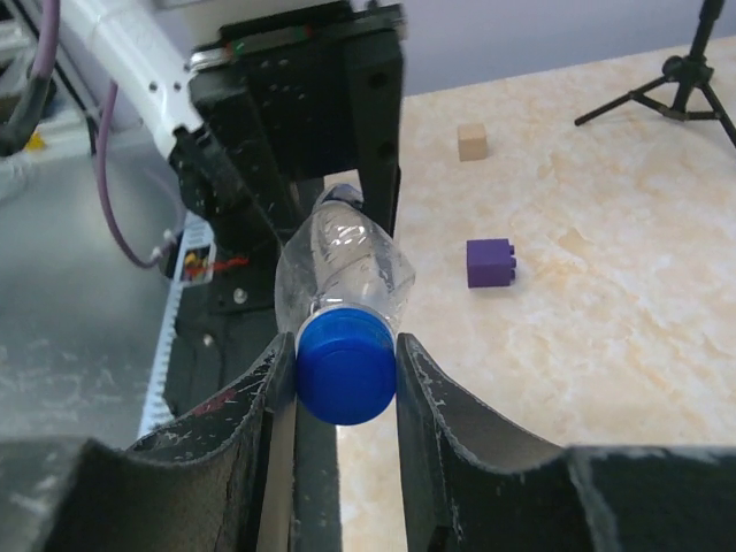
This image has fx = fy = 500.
measured distance the point at (565, 432) to the point at (32, 174) (cm): 77.1
measured distance the point at (170, 367) to the point at (731, 488) (cm): 46.7
measured distance the point at (368, 347) to the point at (717, 205) (cm): 50.2
